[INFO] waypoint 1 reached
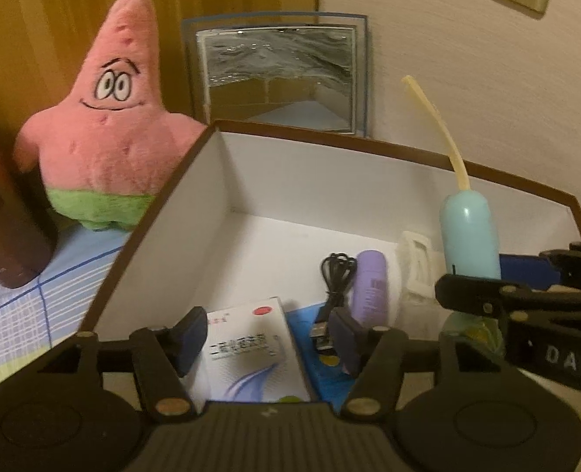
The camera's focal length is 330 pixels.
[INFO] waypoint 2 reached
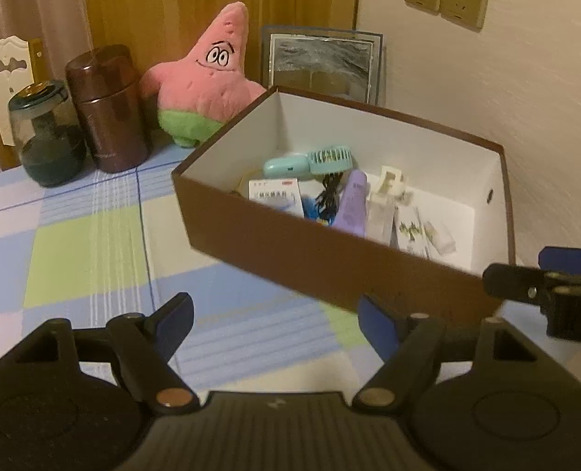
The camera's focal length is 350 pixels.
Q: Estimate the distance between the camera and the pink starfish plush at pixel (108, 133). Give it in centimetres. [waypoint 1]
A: approx. 23.8 cm
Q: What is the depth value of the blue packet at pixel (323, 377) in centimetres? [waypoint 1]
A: approx. 23.1 cm
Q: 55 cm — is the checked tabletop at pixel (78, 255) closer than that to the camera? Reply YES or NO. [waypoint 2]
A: YES
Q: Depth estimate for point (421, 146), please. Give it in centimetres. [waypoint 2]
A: approx. 44.5 cm
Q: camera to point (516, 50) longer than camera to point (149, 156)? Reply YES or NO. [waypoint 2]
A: NO
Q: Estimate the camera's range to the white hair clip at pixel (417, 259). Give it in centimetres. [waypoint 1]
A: approx. 27.9 cm
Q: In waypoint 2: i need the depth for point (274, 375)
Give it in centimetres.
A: approx. 31.2 cm
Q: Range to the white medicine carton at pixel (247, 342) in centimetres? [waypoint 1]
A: approx. 21.7 cm
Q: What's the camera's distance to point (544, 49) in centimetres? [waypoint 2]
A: approx. 28.0 cm
